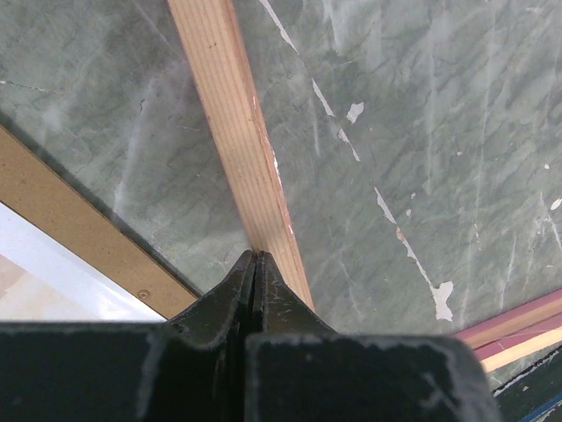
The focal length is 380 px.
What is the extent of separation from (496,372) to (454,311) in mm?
89

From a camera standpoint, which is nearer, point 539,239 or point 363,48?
point 363,48

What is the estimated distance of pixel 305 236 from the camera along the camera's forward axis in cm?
17.6

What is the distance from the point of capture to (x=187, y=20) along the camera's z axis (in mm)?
116

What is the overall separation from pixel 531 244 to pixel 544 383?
15.1 cm

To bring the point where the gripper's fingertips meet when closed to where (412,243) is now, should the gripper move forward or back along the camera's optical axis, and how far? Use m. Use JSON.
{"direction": "forward", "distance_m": 0.048}

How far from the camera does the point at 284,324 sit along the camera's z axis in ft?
0.257

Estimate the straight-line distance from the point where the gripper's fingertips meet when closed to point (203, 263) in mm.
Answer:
32

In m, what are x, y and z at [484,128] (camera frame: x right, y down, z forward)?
(0.095, -0.038, 0.178)

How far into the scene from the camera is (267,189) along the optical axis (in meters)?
0.137

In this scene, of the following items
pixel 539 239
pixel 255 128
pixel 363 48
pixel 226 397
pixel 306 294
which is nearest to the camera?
pixel 226 397

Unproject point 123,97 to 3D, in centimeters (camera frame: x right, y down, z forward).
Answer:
(-5.5, -3.9, 13.0)

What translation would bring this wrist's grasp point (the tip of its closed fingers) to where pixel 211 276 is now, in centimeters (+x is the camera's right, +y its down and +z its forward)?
(-2.3, 1.1, 2.2)

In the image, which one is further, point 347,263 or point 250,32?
point 347,263

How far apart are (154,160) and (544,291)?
25.5cm

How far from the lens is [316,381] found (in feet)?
0.102

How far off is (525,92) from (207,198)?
153mm

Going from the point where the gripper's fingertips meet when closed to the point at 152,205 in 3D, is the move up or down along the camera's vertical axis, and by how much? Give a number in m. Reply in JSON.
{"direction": "up", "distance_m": 0.021}

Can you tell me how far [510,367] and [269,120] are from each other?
10.38 inches

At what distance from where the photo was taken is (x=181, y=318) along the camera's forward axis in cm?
8.2

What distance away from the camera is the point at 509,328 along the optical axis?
240 millimetres

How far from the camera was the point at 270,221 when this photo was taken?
5.62 inches

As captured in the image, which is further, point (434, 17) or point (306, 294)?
point (306, 294)

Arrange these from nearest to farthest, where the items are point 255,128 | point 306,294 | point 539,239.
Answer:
point 255,128 → point 306,294 → point 539,239

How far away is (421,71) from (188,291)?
137 mm

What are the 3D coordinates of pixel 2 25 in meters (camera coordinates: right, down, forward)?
(-0.084, -0.056, 0.112)

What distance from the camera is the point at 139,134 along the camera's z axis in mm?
136
